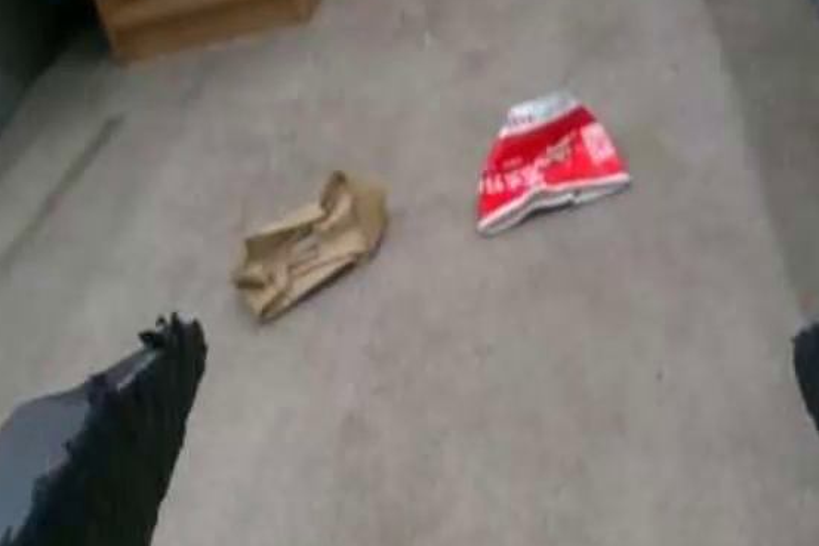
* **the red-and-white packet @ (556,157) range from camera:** 79 centimetres
